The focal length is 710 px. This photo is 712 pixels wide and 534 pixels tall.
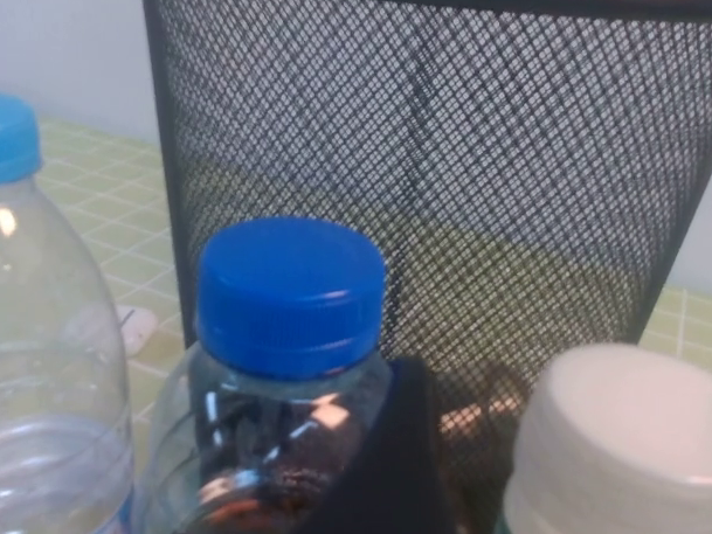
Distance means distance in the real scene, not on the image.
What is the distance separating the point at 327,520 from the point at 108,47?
84.7 centimetres

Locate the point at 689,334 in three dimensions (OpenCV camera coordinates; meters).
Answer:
(0.284, 0.058, 0.608)

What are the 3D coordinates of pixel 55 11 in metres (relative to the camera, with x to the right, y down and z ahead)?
(-0.346, -0.295, 0.832)

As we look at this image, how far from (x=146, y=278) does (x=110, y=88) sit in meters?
0.293

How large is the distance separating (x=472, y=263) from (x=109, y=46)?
60.3 centimetres

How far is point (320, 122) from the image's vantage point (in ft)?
1.227

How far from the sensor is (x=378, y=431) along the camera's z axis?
9.1 cm

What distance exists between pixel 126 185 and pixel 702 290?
60.7 cm

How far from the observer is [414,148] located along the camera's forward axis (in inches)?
14.86

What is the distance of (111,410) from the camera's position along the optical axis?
0.307 meters

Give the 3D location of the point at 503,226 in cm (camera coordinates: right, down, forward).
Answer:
(7.9, -2.2, 38.2)

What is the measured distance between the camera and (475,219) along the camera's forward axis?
1.268ft

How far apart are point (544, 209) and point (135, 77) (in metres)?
0.603

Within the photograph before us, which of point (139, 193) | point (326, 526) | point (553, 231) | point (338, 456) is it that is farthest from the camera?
point (139, 193)

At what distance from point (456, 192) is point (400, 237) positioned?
0.039m

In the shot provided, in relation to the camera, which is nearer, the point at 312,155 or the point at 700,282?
the point at 312,155

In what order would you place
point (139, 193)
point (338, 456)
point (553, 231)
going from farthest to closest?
point (139, 193) > point (553, 231) > point (338, 456)

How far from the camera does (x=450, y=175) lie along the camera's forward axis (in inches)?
15.06

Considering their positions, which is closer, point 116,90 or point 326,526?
point 326,526

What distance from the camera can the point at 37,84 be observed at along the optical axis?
888mm

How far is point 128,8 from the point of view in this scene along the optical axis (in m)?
0.788

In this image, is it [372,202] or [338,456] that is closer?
[338,456]

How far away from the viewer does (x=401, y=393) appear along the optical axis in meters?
0.102
